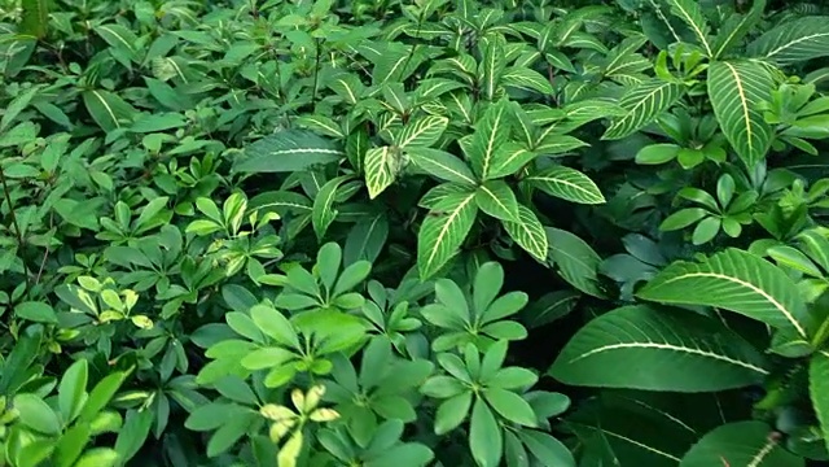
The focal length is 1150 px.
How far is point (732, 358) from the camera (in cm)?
139.6
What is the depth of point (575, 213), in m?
1.778
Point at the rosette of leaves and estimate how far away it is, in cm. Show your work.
Pixel: (474, 311)
Edges: (430, 323), (527, 297)
Size in the image = √((527 − 430)² + (323 − 297)²) = 100 px
True size ≈ 12.2 cm
Distance from the camera = focal length × true size / size in the image = 1150 × 12.2 / 100 = 140.3 cm
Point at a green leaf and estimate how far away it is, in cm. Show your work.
Pixel: (658, 353)
Edges: (562, 350), (762, 358)
Size in the image = √((762 − 562)² + (358 − 350)²) = 200 px
True size ≈ 24.5 cm
Distance from the camera = focal length × true size / size in the image = 1150 × 24.5 / 200 = 140.9 cm
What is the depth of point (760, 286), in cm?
137.6
